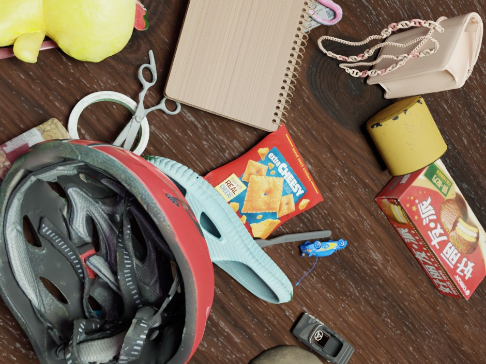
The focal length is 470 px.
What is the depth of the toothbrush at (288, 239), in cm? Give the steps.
Opposite edges: (257, 243), (331, 231)
Physical span parallel to the image plane ≈ 10.9 cm
Span in the image = √((331 - 257)² + (243 - 231)²) = 75 px
Depth = focal length · physical span / span in the image = 470 · 10.9 / 75 = 68.3 cm
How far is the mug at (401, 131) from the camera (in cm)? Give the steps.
Opposite edges: (390, 104), (422, 168)
Physical span parallel to the image plane ≈ 11.4 cm
Span in the image = √((422 - 390)² + (168 - 104)²) = 72 px
Depth = focal length · physical span / span in the image = 470 · 11.4 / 72 = 74.4 cm
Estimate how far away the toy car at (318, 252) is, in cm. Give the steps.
Opposite edges: (295, 283), (347, 241)
Physical span parallel to the image plane ≈ 10.0 cm
Span in the image = √((347 - 295)² + (283 - 241)²) = 67 px
Depth = focal length · physical span / span in the image = 470 · 10.0 / 67 = 70.1 cm
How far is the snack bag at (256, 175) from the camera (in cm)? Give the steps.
Opposite edges: (231, 208), (303, 161)
Physical span parallel to the image plane ≈ 12.1 cm
Span in the image = √((303 - 231)² + (208 - 161)²) = 86 px
Depth = focal length · physical span / span in the image = 470 · 12.1 / 86 = 66.1 cm
